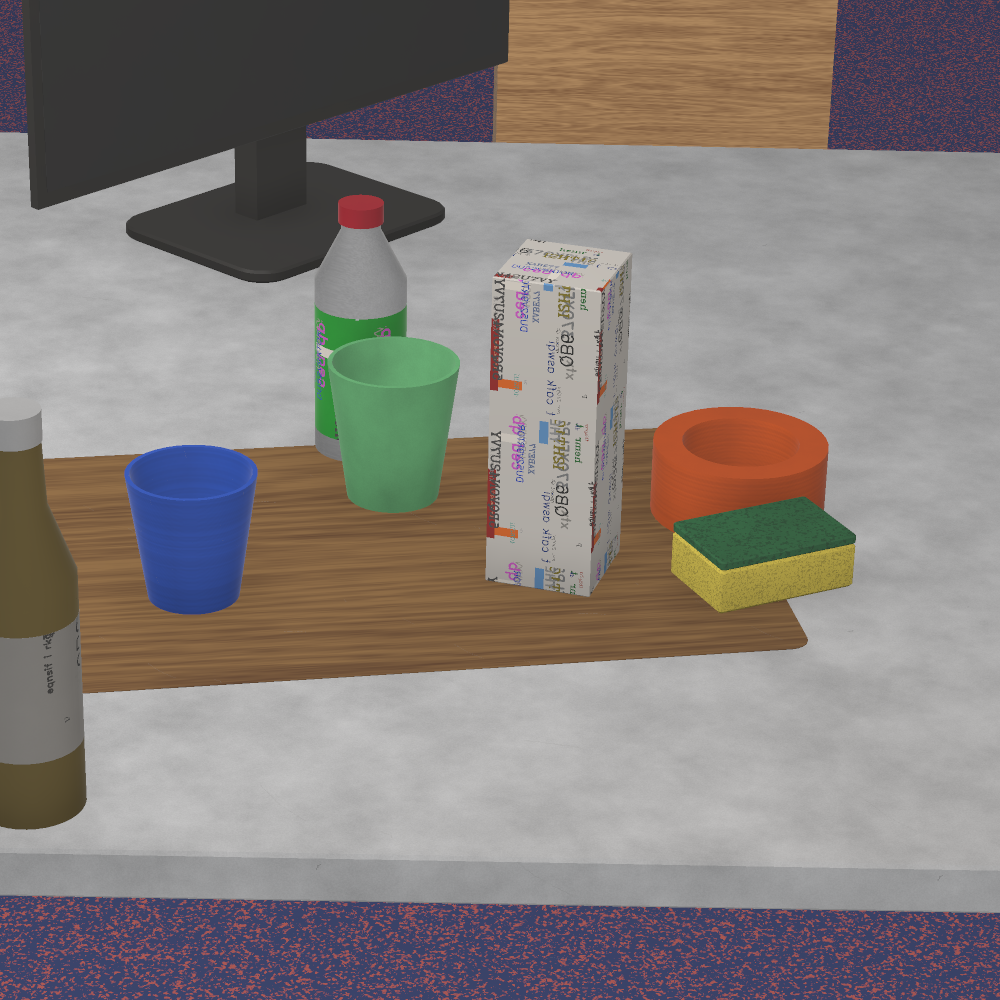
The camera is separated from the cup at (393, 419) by 1.97 meters.
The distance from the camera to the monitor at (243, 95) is 2.40 meters.
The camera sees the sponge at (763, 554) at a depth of 1.89 meters.
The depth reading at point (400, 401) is 1.96 meters.
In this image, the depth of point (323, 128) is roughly 5.19 meters.
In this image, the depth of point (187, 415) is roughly 2.14 meters.
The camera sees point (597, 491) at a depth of 1.89 meters.
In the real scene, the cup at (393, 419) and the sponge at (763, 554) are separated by 0.26 meters, point to point.
